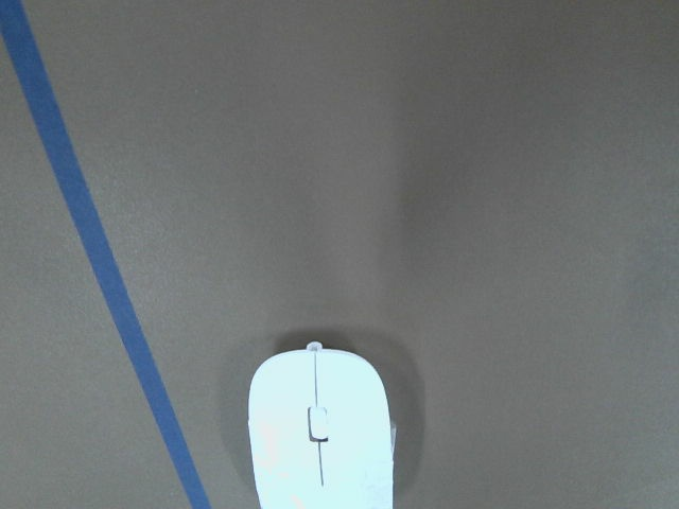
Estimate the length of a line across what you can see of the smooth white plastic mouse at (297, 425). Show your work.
Real span ≈ 5.7 cm
Edge pixels: (248, 425), (389, 425)
Span in pixels = 389 − 248 = 141 px
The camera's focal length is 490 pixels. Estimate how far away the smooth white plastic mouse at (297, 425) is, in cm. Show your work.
Distance = focal length × real span / span in pixels = 490 × 5.7 / 141 = 19.8 cm
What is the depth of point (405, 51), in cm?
14.7
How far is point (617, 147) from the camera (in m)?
0.158
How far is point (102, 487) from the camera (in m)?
0.247
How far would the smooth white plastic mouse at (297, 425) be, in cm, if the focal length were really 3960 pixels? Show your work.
Distance = focal length × real span / span in pixels = 3960 × 5.7 / 141 = 160.1 cm
